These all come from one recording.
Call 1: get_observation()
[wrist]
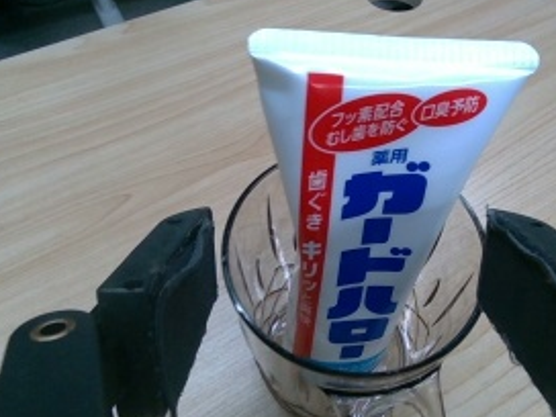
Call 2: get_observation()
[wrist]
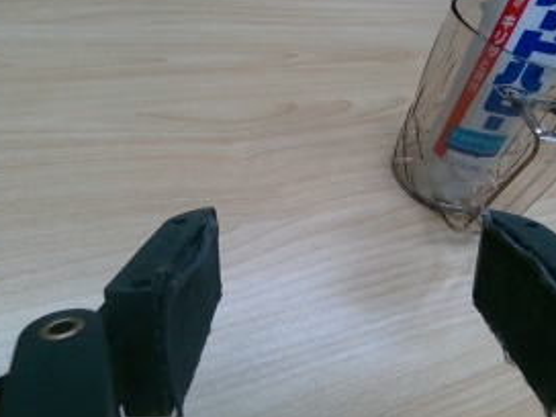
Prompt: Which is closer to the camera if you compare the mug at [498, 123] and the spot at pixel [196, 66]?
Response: mug at [498, 123]

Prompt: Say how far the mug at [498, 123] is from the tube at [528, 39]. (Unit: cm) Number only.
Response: 4.0

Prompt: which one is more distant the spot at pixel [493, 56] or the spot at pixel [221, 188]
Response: spot at pixel [221, 188]

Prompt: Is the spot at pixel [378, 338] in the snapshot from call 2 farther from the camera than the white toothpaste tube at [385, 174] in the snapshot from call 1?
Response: Yes.

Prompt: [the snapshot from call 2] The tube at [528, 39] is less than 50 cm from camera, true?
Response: Yes.

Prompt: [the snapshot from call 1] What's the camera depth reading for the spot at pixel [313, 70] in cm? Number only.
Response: 8.9

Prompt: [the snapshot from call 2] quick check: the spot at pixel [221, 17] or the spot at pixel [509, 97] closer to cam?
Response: spot at pixel [509, 97]

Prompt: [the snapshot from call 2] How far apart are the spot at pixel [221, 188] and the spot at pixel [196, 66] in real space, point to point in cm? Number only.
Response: 11.5

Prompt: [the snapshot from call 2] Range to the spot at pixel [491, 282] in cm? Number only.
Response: 9.0

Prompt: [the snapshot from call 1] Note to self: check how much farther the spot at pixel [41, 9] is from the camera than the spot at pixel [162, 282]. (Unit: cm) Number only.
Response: 149.4

